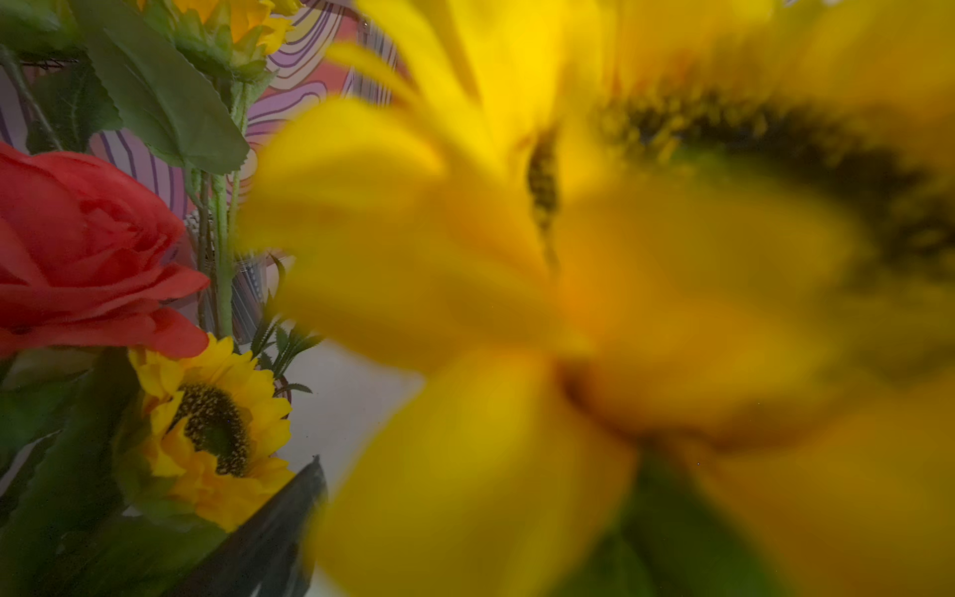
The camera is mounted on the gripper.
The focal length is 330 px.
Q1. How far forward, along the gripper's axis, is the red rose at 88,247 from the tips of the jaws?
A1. 4.1 centimetres forward.

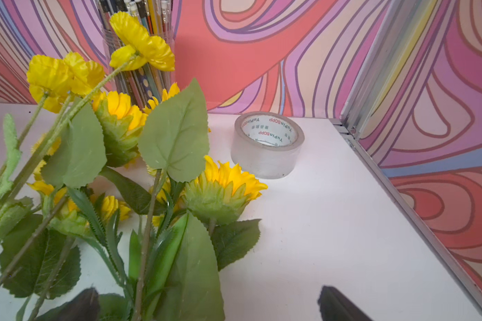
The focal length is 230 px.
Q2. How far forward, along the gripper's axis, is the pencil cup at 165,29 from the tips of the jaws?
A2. 24.3 centimetres forward.

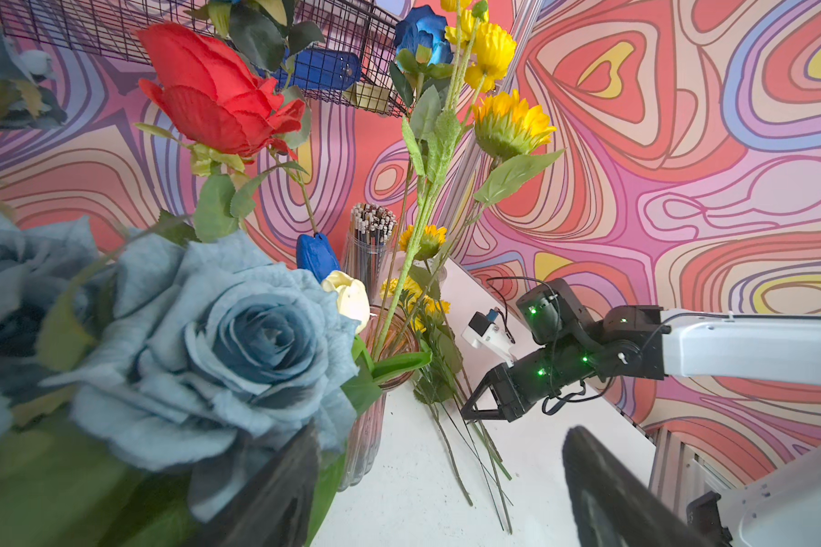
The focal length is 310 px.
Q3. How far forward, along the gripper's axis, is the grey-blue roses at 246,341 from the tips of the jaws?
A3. 1.7 centimetres forward.

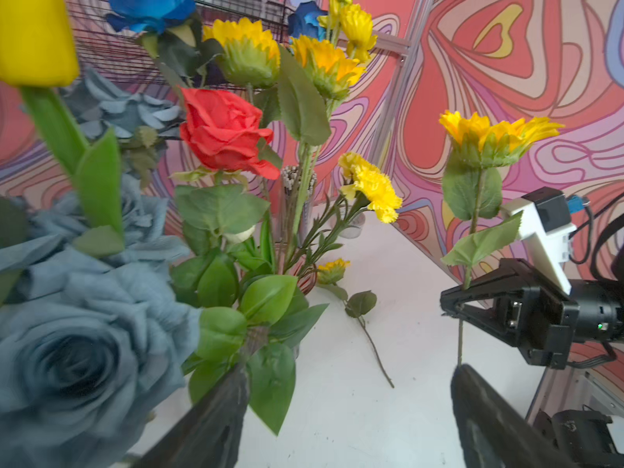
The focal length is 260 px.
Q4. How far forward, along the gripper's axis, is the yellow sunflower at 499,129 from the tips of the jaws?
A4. 15.6 centimetres forward.

